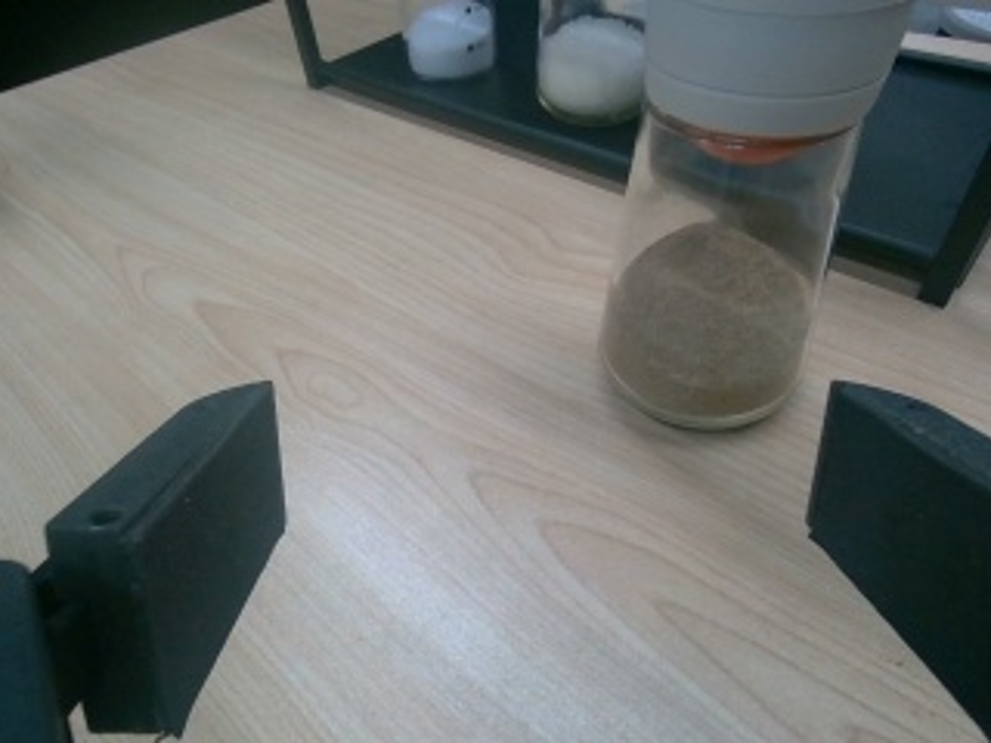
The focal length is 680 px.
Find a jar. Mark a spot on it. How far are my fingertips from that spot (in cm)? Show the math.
Where the fingertips would meet: pixel (541, 411), depth ≈ 11.2 cm
Jar: pixel (438, 51), depth ≈ 41.0 cm
Forward = object depth − fingertip depth = 41.0 − 11.2 = 29.8 cm
Right of the fingertips ≈ -3.9 cm
Down from the fingertips ≈ -20.2 cm
Straight-line distance = √(forward² + right² + down²) = √(29.8² + (-3.9)² + (-20.2)²) = 36.2 cm
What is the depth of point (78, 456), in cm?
24.4
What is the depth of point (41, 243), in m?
0.35
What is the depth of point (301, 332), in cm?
28.9
